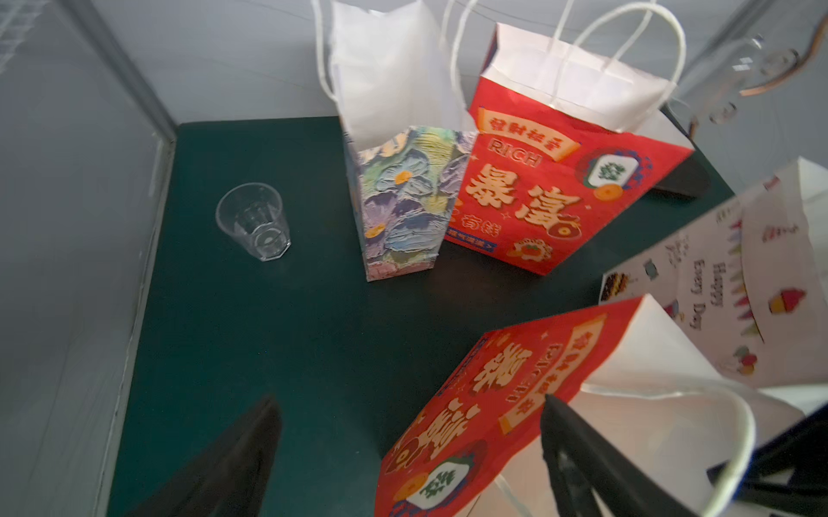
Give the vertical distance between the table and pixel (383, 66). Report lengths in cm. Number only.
20
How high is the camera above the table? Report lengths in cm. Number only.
43
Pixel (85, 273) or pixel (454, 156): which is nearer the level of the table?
pixel (85, 273)
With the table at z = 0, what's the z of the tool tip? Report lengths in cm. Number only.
32
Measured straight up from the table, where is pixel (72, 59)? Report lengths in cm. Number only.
15
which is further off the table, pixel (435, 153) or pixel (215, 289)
pixel (435, 153)
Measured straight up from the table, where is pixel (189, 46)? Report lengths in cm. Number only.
13
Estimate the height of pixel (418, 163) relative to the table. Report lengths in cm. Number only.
22
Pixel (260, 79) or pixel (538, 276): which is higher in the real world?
pixel (260, 79)
